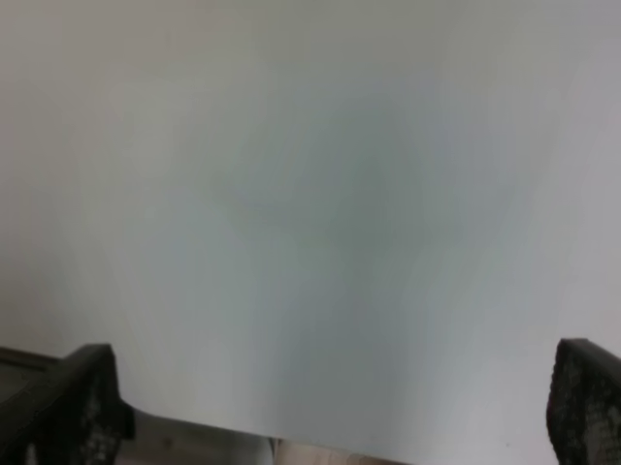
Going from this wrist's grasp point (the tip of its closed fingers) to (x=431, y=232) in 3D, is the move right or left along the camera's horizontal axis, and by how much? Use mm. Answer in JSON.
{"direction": "right", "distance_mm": 70}

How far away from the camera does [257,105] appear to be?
36.2 centimetres

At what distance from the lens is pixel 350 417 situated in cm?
36.7

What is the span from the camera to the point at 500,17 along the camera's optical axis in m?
0.36

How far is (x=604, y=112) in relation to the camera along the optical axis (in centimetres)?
36.0

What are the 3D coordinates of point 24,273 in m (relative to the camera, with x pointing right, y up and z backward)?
(-0.177, -0.025, -0.368)

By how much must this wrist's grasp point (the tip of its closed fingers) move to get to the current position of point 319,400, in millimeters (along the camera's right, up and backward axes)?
(2, -74, -247)

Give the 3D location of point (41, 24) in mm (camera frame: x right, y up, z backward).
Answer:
(-164, 127, -362)

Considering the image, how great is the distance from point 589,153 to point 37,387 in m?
0.35

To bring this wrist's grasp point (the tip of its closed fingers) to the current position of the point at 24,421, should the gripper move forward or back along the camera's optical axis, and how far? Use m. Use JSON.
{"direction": "back", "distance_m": 0.033}

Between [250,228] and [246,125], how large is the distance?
0.06 meters

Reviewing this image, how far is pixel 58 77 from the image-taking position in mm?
363

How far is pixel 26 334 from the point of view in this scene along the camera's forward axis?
1.210ft

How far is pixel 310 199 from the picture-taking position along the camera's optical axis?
1.193 feet

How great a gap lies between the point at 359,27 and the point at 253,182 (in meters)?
0.11

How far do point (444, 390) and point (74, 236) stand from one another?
24.7 cm

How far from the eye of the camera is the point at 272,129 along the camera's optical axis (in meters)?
0.36

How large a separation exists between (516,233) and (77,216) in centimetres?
27.0

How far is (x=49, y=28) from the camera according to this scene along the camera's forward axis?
0.36m

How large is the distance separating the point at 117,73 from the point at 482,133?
0.737ft

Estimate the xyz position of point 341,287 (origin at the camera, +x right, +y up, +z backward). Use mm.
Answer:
(18, -33, -365)

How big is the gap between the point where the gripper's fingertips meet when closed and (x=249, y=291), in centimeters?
24.9
